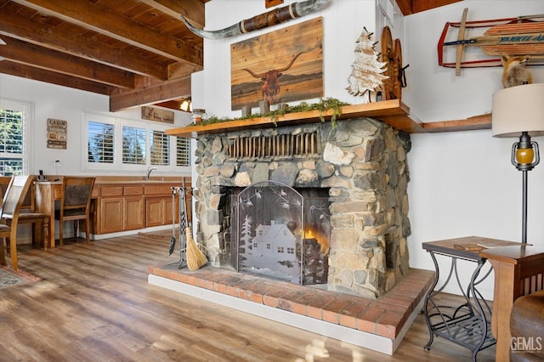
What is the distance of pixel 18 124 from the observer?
4.85 meters

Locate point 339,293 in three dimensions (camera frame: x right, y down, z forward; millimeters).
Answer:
(483, 805, 2320)

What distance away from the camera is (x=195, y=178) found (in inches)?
155

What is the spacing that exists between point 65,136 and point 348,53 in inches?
195

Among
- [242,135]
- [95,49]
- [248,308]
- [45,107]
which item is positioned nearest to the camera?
[248,308]

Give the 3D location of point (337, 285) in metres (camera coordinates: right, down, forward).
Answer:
(0.47, 0.75, 2.35)

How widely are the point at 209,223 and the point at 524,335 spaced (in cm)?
240

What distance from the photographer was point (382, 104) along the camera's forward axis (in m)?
1.96

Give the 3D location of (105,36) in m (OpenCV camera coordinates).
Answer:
(-2.04, -1.78, 3.99)

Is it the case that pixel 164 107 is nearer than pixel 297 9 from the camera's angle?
No

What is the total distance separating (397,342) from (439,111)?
1.92 m

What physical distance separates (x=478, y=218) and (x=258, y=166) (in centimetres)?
185

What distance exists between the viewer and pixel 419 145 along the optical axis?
292cm

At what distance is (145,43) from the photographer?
3.69 m

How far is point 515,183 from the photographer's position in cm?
251

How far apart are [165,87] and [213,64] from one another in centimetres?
244

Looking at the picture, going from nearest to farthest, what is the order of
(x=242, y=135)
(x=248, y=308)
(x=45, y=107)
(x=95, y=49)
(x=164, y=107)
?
1. (x=248, y=308)
2. (x=242, y=135)
3. (x=95, y=49)
4. (x=45, y=107)
5. (x=164, y=107)

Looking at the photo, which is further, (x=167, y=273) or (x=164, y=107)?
(x=164, y=107)

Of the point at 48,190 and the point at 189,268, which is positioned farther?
the point at 48,190

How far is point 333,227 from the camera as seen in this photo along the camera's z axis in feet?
7.79

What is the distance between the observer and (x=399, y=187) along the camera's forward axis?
279 cm

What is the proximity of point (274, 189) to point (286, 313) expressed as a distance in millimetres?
966

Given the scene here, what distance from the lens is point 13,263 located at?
329cm
